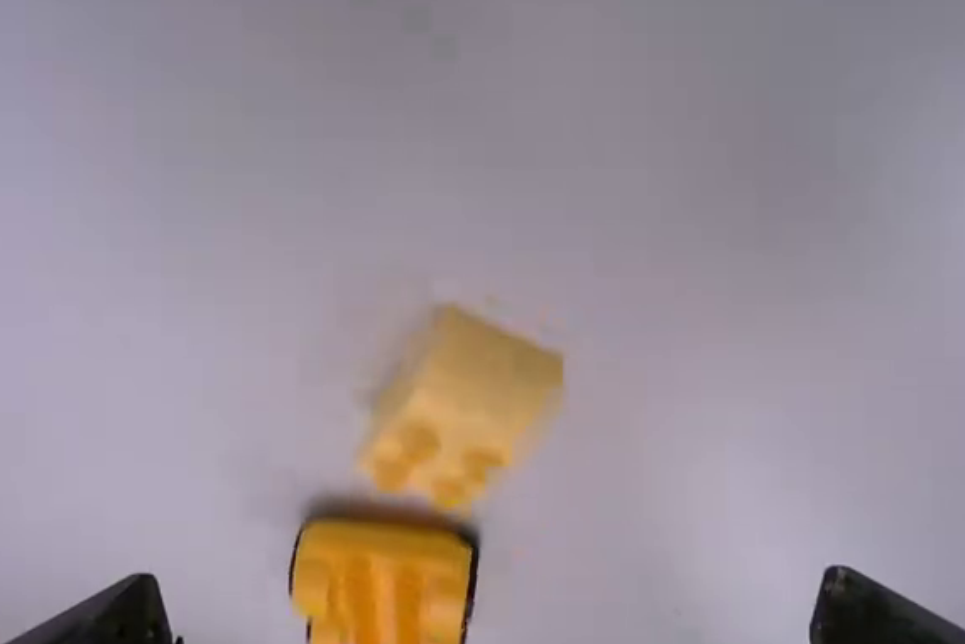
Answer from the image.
Exercise: find the lateral displacement from the fingertips to the block at column 468, row 401. No need to be exact. Reply in plain English.
=> The lateral shift required before the jaws line up with the block at column 468, row 401 is 5 mm to the left.
Ignoring left-right and up-down, how far ahead of the fingers along the gripper's axis is the block at column 468, row 401? No need to be exact. Reply in plain English.
=> Ignoring sideways offset, the block at column 468, row 401 is ahead of the fingertips along the tool axis by 55 mm.
